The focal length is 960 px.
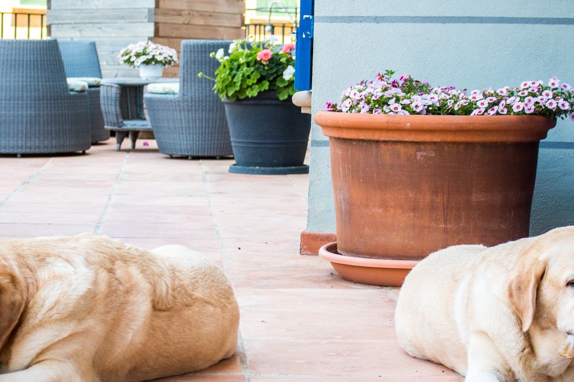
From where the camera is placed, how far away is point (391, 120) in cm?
446

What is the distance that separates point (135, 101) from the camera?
11780 mm

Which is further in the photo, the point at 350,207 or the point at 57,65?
the point at 57,65

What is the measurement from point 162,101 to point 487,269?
294 inches

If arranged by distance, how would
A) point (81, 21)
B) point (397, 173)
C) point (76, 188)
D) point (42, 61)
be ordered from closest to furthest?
point (397, 173) → point (76, 188) → point (42, 61) → point (81, 21)

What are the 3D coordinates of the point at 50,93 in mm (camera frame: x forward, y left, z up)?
(9920, 2431, 1001)

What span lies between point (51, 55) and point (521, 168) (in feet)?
21.4

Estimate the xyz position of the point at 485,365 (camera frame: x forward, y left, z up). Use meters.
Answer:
(2.86, -0.59, -0.52)

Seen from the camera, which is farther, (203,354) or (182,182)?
(182,182)

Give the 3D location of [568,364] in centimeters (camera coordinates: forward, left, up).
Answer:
(280, -82, -51)

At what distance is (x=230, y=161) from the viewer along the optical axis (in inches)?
413

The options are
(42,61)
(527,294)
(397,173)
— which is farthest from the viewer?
(42,61)

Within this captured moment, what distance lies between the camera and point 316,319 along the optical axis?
13.1ft

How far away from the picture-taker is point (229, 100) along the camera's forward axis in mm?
9051

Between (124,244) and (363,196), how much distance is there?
5.97ft

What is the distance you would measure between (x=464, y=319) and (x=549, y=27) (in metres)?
2.71

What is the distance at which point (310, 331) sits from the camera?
379 centimetres

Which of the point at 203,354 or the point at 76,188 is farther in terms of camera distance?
the point at 76,188

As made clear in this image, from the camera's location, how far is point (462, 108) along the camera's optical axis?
4.61 m

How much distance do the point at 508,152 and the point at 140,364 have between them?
7.43ft

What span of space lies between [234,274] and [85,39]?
37.5 feet

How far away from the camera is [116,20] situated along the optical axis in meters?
15.2

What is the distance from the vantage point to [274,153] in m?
9.19
